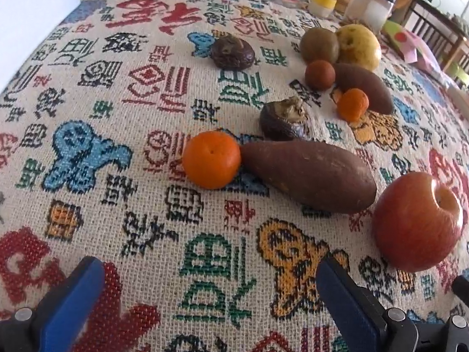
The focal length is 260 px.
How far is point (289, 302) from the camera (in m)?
0.123
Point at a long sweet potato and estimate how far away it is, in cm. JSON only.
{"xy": [313, 176], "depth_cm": 13.5}
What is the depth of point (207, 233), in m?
0.138
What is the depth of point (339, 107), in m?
0.207
